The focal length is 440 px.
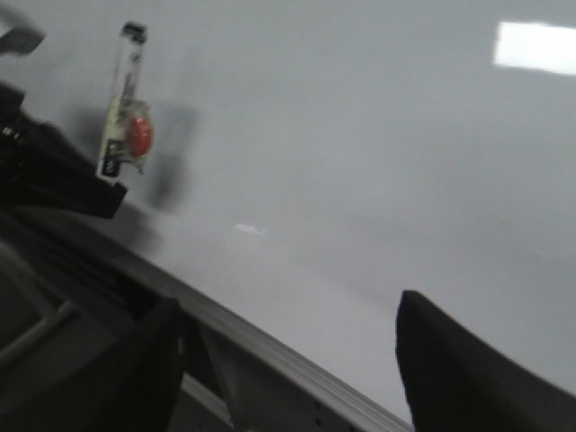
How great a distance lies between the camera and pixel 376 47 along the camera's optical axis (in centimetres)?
29.4

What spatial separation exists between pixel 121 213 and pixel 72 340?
100.3 centimetres

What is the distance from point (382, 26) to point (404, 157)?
8.8cm

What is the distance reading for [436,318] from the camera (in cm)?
9.7

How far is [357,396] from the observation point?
0.292m

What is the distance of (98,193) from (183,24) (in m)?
0.169

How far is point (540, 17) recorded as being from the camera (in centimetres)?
25.0

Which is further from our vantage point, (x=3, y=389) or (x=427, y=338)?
(x=3, y=389)

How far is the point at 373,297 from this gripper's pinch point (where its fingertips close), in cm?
18.9

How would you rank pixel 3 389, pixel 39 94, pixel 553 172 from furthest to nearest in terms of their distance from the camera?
pixel 3 389 → pixel 39 94 → pixel 553 172

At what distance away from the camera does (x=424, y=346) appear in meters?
0.095

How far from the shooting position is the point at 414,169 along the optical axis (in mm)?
280

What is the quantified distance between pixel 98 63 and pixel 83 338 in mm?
1015

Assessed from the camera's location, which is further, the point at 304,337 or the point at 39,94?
the point at 39,94

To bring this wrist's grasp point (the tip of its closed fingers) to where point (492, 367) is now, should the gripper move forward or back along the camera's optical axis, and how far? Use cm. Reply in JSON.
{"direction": "back", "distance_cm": 4.0}

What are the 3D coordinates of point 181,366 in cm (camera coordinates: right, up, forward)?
(-2.7, -3.9, 10.9)

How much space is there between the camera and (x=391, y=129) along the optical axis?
287 mm

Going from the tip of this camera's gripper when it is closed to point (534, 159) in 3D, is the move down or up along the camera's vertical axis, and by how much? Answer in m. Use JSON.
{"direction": "up", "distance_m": 0.058}

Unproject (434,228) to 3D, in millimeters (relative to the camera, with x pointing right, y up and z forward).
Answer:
(89, -13, 275)

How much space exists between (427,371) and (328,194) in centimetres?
22.0

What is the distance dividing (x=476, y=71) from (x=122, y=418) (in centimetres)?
26.1

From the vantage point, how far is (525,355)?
0.833ft

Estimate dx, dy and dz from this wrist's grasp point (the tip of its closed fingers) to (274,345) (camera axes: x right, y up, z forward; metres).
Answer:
(-0.013, -0.069, 0.204)

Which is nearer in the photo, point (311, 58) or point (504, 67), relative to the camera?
point (504, 67)

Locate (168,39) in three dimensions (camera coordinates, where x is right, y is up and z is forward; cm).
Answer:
(-10.6, 14.4, 38.2)

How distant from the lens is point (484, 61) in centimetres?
26.2

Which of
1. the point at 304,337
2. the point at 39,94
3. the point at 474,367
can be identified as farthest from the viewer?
the point at 39,94
